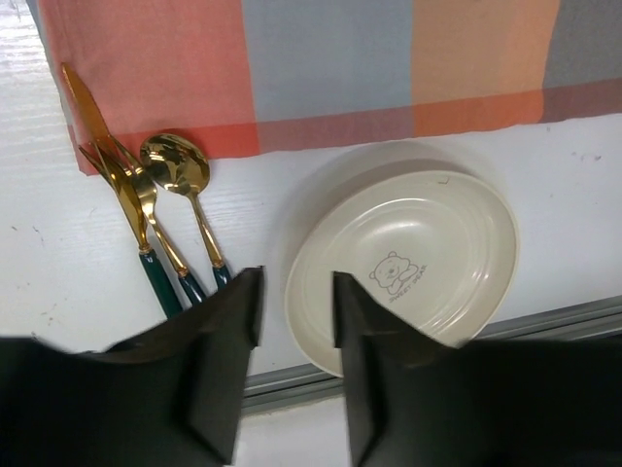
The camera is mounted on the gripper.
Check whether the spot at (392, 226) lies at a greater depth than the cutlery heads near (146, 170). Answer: yes
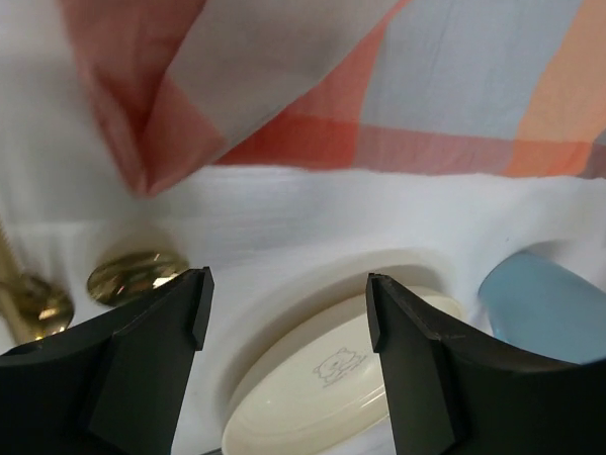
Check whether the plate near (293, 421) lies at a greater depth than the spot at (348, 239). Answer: yes
